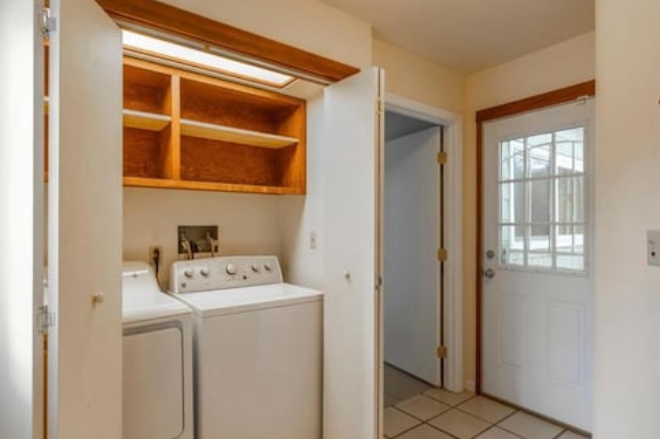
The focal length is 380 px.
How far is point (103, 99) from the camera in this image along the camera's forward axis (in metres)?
1.43

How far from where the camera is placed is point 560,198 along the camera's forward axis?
7.82ft

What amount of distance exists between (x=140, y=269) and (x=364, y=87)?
1488 mm

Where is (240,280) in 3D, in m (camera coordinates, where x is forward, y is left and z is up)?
(2.35, 0.54, -0.38)

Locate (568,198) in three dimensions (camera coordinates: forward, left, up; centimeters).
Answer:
(235, -158, 14)

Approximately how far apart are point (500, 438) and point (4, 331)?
2.48 m

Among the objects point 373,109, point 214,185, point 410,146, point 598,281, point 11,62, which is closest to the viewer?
point 11,62

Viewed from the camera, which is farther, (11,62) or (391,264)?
(391,264)

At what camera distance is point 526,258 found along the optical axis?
8.40ft

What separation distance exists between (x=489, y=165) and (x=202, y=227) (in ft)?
6.87

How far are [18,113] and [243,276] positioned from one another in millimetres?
1422

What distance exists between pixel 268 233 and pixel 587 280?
2.14 meters

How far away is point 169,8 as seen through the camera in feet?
5.31

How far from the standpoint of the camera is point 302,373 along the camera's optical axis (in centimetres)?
204

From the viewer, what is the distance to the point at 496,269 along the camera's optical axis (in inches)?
108

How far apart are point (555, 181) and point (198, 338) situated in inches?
92.9

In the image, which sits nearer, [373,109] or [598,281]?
[598,281]

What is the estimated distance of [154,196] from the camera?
228 centimetres

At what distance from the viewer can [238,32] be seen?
1.77 metres

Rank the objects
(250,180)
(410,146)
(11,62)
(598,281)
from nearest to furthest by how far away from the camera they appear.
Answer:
(11,62) → (598,281) → (250,180) → (410,146)

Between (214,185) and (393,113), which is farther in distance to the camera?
(393,113)

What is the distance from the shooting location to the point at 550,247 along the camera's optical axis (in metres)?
2.43

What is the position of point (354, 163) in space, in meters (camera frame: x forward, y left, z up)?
(1.91, -0.13, 0.28)
